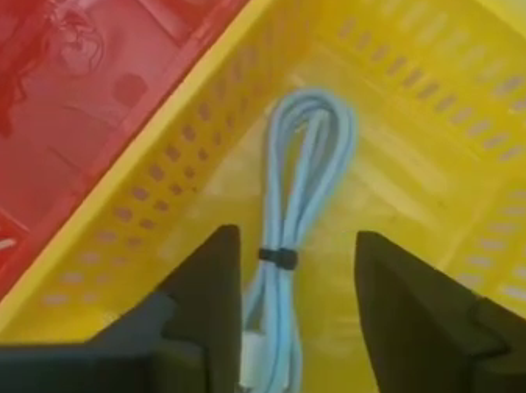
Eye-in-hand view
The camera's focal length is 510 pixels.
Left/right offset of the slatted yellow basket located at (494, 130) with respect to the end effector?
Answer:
right by 69 mm
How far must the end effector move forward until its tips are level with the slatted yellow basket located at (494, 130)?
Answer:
72 mm
